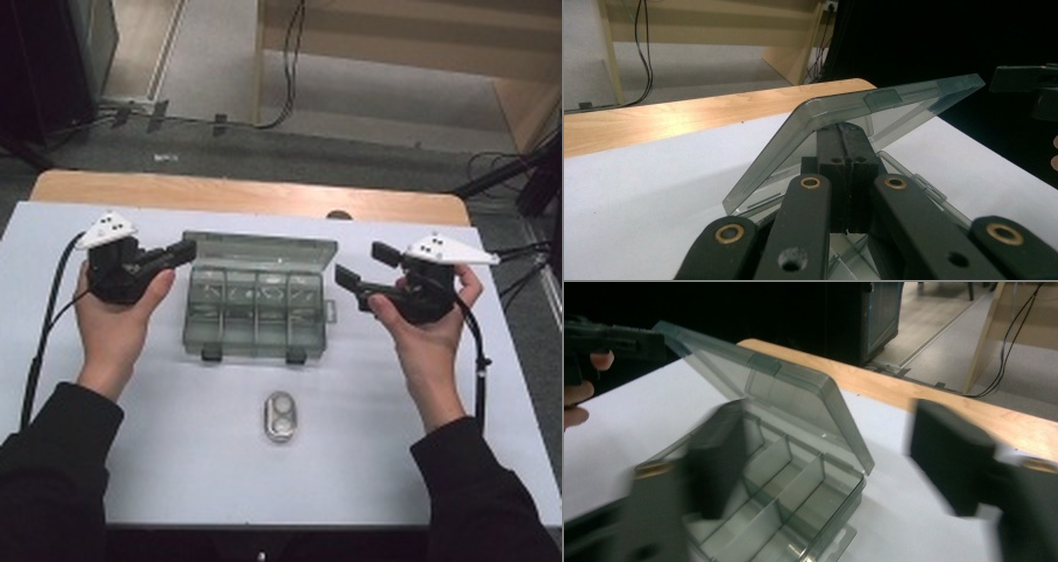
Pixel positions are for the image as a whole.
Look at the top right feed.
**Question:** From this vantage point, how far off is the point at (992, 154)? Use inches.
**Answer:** 18

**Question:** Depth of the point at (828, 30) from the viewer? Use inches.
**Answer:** 69

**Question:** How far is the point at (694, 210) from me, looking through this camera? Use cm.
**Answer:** 23

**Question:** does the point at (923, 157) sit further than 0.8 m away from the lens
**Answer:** No.

